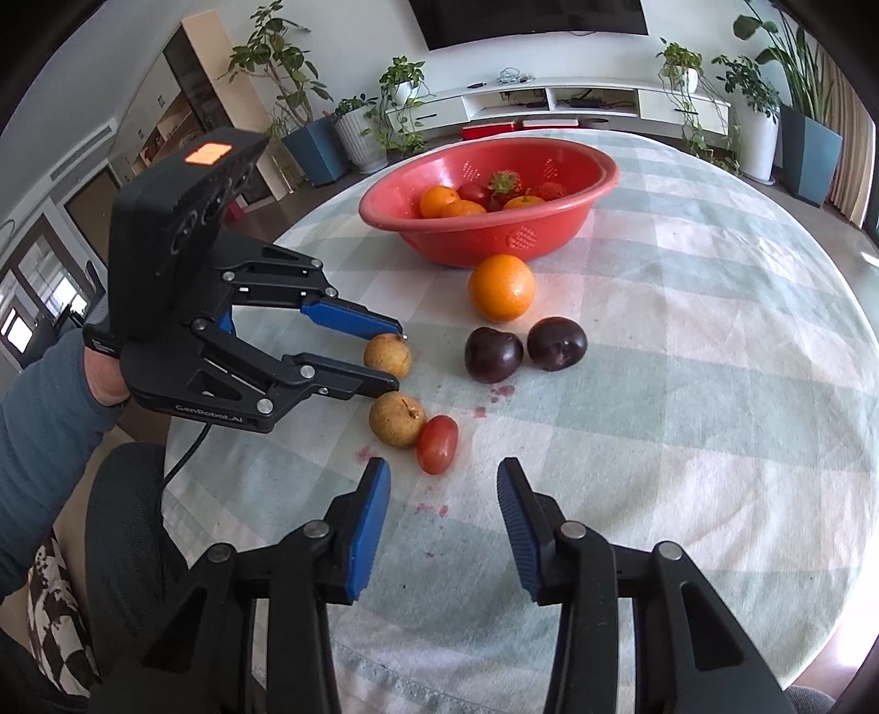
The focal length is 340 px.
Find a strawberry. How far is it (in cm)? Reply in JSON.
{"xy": [505, 184], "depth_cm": 25.5}
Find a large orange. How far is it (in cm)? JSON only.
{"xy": [501, 281], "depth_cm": 17.3}
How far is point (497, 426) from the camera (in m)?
0.158
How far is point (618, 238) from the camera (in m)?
0.213
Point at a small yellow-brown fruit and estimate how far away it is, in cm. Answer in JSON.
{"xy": [398, 417], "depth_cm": 15.3}
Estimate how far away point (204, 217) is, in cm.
10.2
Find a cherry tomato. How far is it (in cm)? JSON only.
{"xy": [438, 440], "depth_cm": 14.7}
